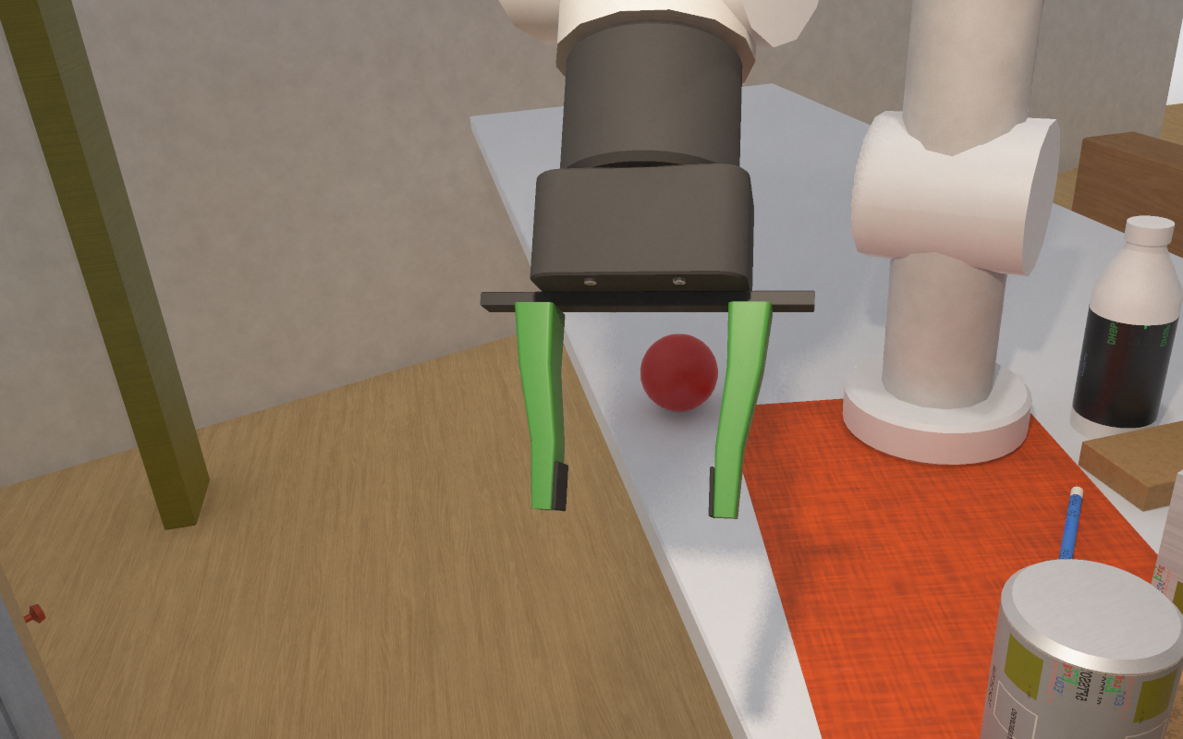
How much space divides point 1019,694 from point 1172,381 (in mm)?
517

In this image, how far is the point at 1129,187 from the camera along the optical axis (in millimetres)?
1973

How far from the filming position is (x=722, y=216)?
1.151 ft

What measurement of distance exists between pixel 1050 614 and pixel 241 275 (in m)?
2.644

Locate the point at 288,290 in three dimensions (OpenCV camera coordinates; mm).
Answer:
(-894, -233, 2828)

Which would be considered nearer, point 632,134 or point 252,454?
point 632,134

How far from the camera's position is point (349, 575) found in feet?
7.047

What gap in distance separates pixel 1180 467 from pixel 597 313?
1.852 ft

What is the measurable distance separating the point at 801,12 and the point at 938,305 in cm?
34.5

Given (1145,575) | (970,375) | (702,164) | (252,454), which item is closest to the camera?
(702,164)

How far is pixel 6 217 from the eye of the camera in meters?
2.392

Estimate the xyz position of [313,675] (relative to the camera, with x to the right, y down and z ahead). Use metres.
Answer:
(-0.543, 0.599, 1.872)

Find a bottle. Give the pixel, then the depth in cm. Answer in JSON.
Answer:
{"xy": [1128, 334], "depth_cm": 69.6}

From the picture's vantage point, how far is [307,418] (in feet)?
9.320

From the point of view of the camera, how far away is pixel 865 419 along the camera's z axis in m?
0.745

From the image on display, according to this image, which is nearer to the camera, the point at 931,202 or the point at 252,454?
the point at 931,202

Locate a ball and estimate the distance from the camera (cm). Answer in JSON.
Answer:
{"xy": [678, 372], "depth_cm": 78.9}

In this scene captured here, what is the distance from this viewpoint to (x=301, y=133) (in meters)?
2.691

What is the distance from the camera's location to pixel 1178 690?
20.02 inches
